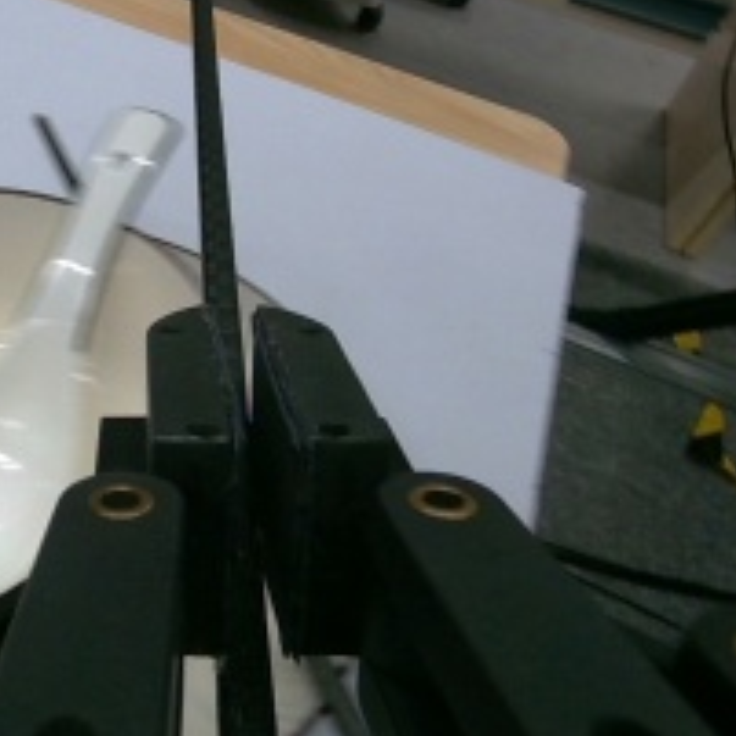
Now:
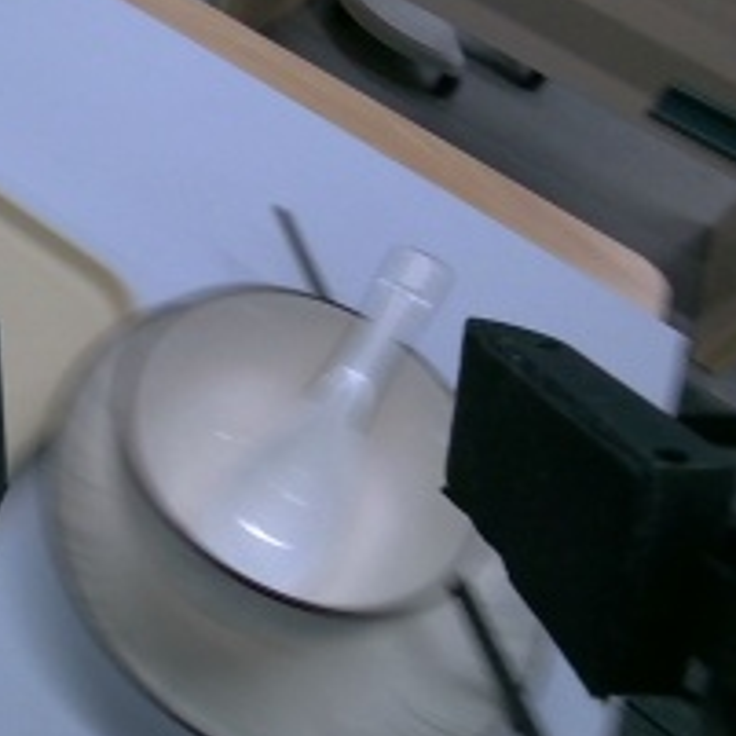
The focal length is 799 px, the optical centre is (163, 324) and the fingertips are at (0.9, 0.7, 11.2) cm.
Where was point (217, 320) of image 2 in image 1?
out of view
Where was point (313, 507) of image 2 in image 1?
[27, 464]
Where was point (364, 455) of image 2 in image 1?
[84, 377]
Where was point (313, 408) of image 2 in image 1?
[15, 333]
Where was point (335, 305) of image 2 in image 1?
[37, 197]
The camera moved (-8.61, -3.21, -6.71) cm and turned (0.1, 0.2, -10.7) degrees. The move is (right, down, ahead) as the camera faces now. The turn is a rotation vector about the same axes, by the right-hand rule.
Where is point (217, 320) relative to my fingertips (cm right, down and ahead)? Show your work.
Match in image 1: out of view, so can't triangulate
Depth by eye ≈ 26.4 cm
Right of the camera = (x − centre x) × depth ÷ focal length = (217 − 163) × 26.4 ÷ 799 = 1.8 cm
Down from the camera = (y − centre y) × depth ÷ focal length = (320 − 324) × 26.4 ÷ 799 = -0.1 cm
Offset = (right, down, depth) − fingertips = (1.8, -0.1, 26.4) − (0.9, 0.7, 11.2) = (0.9, -0.8, 15.2) cm
Is that point where the fingertips would close? no
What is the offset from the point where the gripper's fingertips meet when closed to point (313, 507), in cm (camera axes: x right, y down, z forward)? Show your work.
Match in image 1: (27, 464)
Lens distortion: small
Without the rotation = (27, 464) rotated by (-0.1, -0.2, 10.7) degrees = (0, 438)
Shift in x = 0 − 313 = -313 px
Pixels from centre = 0 − 163 = -163 px
Depth = (focal length × move right − pixels from centre × move ahead) ÷ shift = (799 × (-8.61) − (-163) × (-6.71)) ÷ (-313) = (-6879.39 − 1093.73) ÷ (-313) = -7973.12 ÷ (-313) = 25.5 cm
Right of the camera = (x − centre x) × depth ÷ focal length = (313 − 163) × 25.5 ÷ 799 = 4.8 cm
Down from the camera = (y − centre y) × depth ÷ focal length = (507 − 324) × 25.5 ÷ 799 = 5.8 cm
Offset = (right, down, depth) − fingertips = (4.8, 5.8, 25.5) − (0.9, 0.7, 11.2) = (3.9, 5.1, 14.3) cm
Is that point where the fingertips would close? no
